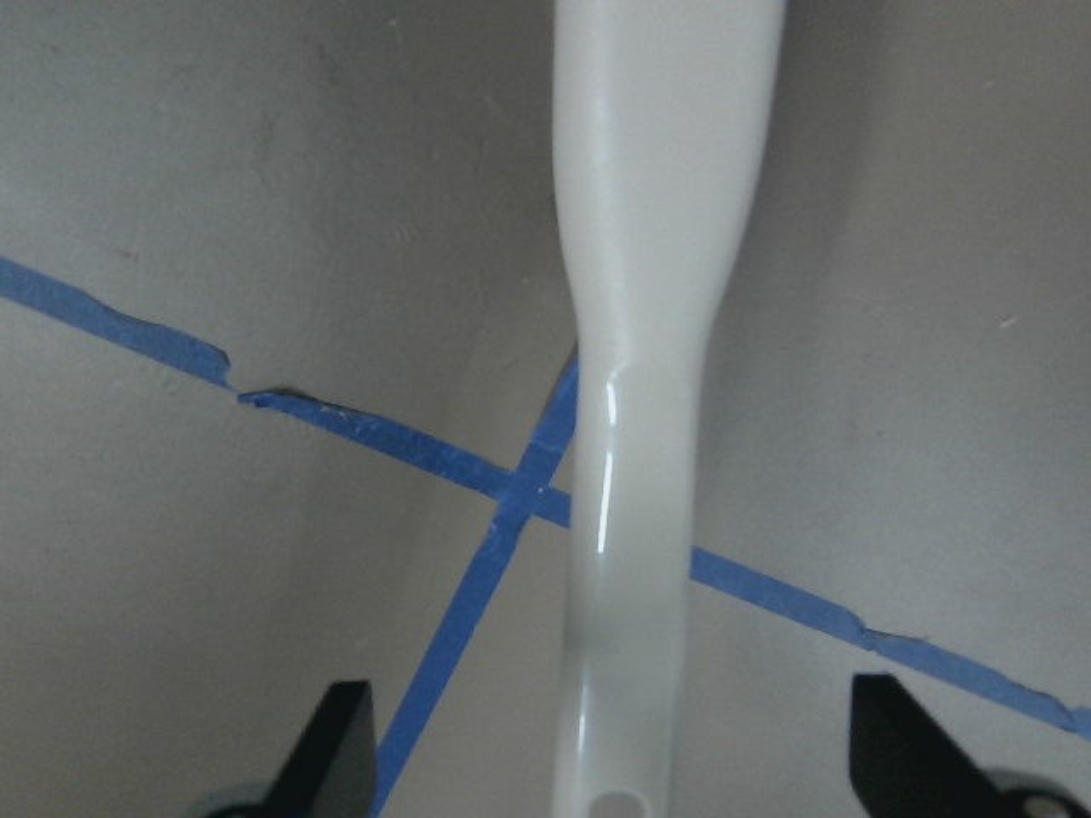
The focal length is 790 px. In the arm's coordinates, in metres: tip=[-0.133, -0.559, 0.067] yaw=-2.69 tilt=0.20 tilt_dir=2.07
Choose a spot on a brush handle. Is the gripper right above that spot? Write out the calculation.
Brush handle: pixel (660, 80)
Where the gripper would land: (607, 686)
Error right in the image: about 0.010 m
Error up in the image: about 0.117 m
Image right, in the arm's axes = (cos(yaw), sin(yaw)) = (cos(-2.69), sin(-2.69)) = (-0.900, -0.436)
Image up, in the arm's axes = (-sin(yaw), cos(yaw)) = (0.436, -0.900)
Move = error right * image right + error up * image up = 0.010 * (-0.900, -0.436) + 0.117 * (0.436, -0.900) = (0.042, -0.110) m
New position = tip + move = (-0.133, -0.559) + (0.042, -0.110) = (-0.091, -0.669) m
Distance to move = sqrt(0.042^2 + (-0.110)^2) = 0.118 m
Lined up (within 0.02 m)? 0.118 >= 0.02, so no
